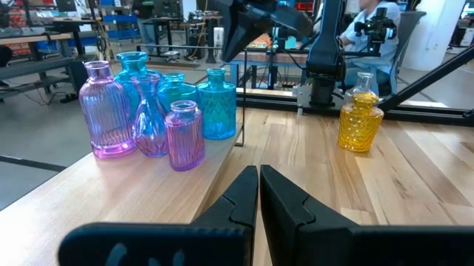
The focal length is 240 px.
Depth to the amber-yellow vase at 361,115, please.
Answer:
42.9 cm
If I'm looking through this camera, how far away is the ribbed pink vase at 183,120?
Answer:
29.0 cm
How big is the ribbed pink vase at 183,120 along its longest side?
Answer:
8.9 cm
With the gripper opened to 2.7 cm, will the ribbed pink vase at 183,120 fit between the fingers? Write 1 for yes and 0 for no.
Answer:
0
